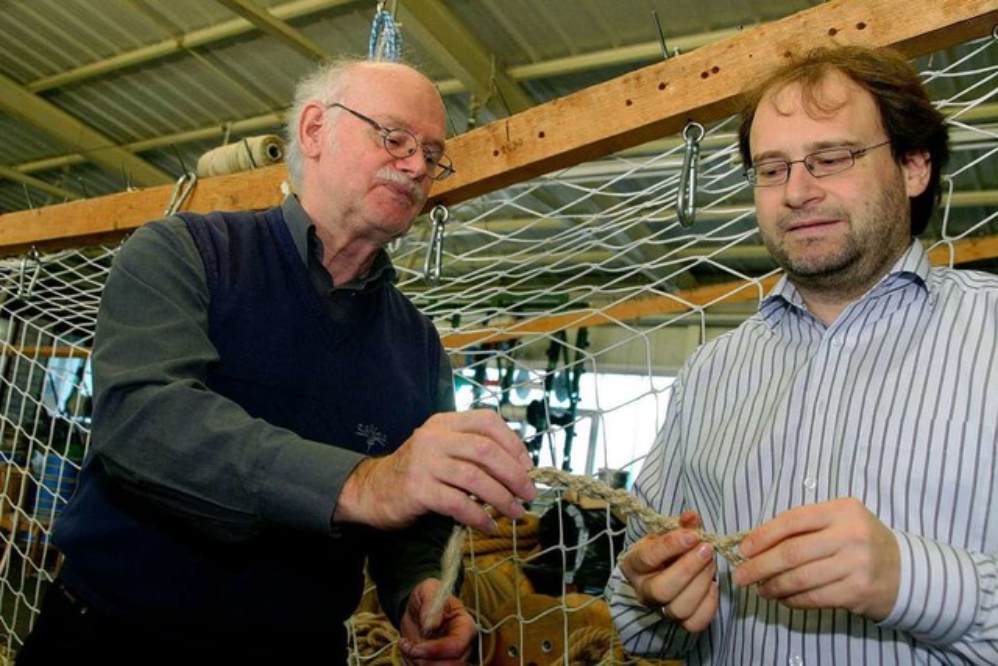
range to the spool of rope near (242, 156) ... 1.93 meters
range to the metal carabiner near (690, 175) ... 1.47 meters
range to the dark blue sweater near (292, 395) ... 1.33 meters
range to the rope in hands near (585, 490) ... 1.11 meters
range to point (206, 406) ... 1.09 meters
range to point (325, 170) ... 1.44 meters
